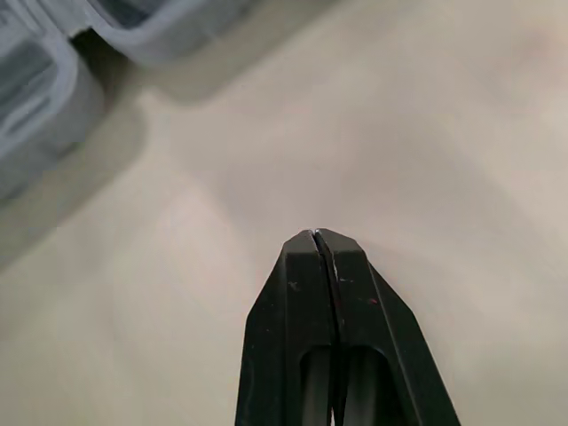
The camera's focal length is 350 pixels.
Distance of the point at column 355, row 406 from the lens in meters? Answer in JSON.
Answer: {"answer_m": 0.061}
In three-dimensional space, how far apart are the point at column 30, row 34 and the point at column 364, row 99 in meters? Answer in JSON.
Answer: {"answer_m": 0.120}
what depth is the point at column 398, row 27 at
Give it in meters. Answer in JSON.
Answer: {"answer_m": 0.117}
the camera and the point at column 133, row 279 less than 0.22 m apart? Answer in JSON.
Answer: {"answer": true}
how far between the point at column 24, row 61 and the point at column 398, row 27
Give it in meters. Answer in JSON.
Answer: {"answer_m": 0.131}
